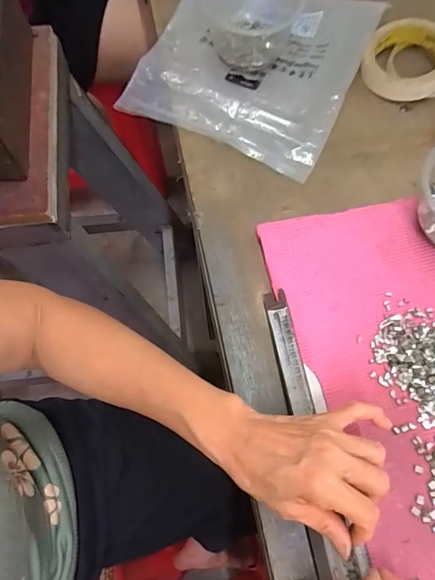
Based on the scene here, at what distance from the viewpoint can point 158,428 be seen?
0.560m

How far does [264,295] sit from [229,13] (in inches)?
14.48

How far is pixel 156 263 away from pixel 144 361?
3.000ft

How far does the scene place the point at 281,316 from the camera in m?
0.383

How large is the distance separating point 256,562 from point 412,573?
68.3 centimetres

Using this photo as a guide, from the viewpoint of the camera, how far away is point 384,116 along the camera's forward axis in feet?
1.626

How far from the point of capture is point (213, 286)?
418 millimetres

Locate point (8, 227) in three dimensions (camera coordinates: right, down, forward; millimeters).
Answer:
(-245, -67, 508)

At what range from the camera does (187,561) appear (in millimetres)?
797

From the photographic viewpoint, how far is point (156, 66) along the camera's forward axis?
0.513 metres

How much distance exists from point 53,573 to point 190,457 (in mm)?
225

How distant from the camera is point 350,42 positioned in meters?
0.515

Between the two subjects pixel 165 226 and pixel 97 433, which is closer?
pixel 97 433

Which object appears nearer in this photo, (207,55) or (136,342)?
(136,342)

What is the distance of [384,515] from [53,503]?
0.315m

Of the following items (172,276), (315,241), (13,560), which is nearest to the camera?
(13,560)

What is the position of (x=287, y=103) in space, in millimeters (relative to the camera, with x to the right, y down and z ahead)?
(83, -208, 505)

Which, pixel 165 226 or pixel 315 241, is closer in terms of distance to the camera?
pixel 315 241

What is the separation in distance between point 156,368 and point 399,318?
0.757 feet

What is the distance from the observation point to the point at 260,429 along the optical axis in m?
0.298

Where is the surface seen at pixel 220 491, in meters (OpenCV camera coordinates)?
(0.006, 0.289, 0.547)

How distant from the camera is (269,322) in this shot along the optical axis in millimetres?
391

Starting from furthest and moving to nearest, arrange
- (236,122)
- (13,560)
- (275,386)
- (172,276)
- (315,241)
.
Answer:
(172,276), (236,122), (315,241), (275,386), (13,560)
